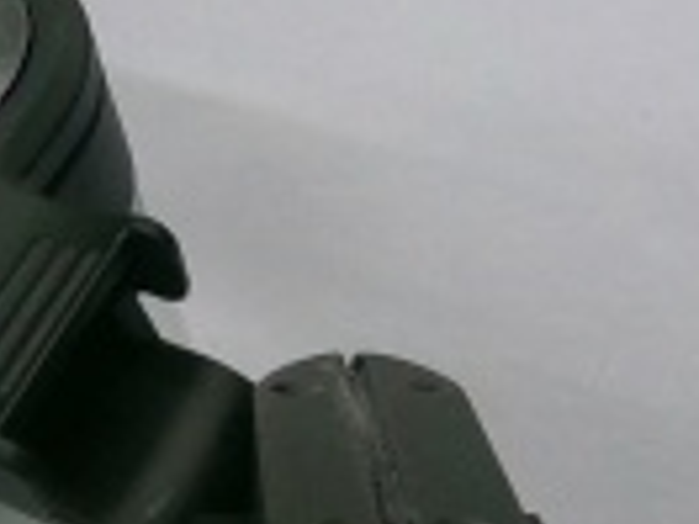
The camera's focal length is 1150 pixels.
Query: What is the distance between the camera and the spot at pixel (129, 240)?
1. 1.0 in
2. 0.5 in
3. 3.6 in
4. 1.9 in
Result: 3.
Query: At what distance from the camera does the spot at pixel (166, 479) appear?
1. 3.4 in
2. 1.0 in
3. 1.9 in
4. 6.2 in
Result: 1.
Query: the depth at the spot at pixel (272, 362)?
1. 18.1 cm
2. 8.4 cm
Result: 1.
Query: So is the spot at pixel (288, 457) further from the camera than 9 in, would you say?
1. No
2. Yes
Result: 1.
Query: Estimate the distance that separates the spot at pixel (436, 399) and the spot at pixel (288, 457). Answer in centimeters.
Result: 2.0 cm.
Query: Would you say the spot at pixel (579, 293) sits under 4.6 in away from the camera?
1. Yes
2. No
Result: 2.
